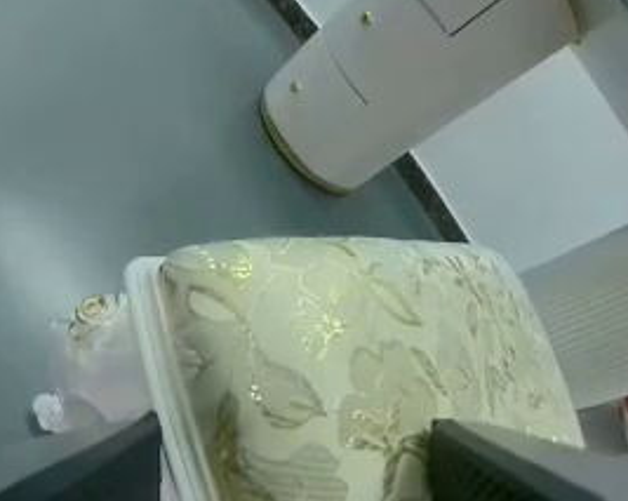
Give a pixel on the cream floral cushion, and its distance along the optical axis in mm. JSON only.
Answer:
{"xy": [337, 433], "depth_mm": 77}

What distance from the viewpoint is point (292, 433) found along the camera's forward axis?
0.241 feet

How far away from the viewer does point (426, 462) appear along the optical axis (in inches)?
3.37

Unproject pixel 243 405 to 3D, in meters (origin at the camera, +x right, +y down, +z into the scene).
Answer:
(-0.015, 0.035, 0.074)

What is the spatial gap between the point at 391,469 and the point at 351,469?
0.012m

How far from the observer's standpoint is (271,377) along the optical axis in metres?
0.077

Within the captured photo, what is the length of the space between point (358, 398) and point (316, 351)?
1.6 centimetres

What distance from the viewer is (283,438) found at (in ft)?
0.238

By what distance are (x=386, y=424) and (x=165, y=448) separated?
0.055 metres

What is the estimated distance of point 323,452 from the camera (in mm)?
74

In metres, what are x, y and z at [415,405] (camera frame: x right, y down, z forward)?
(0.028, 0.043, 0.093)

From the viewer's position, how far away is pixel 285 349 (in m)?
0.081

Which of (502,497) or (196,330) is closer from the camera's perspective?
(502,497)

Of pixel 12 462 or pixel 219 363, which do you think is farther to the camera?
pixel 219 363

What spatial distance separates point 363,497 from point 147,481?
0.167 feet

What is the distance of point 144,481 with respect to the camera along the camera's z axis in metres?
0.067

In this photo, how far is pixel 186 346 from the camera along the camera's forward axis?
3.08 inches
